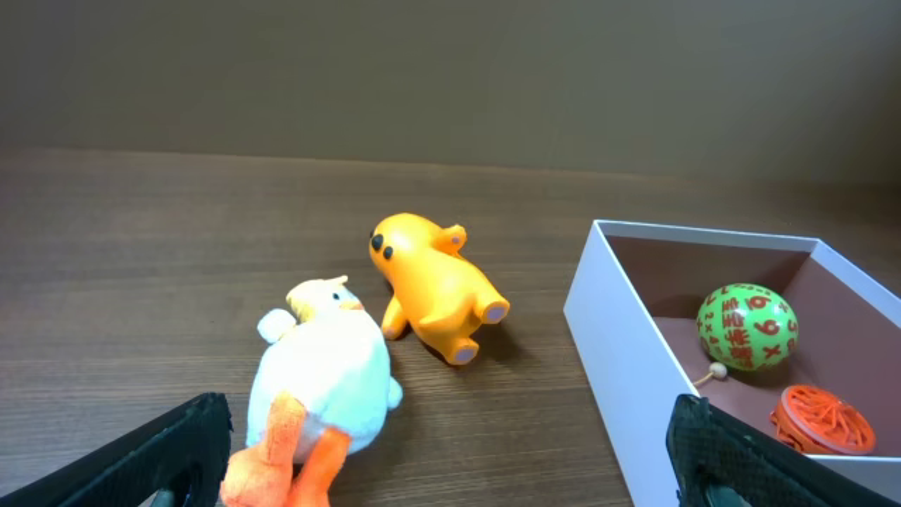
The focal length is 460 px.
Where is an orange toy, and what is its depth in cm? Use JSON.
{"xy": [445, 300], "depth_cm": 30.6}
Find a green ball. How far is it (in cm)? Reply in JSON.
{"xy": [746, 323], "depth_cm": 32.3}
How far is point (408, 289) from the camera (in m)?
0.332
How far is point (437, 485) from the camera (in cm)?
25.6
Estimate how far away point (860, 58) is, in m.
0.630
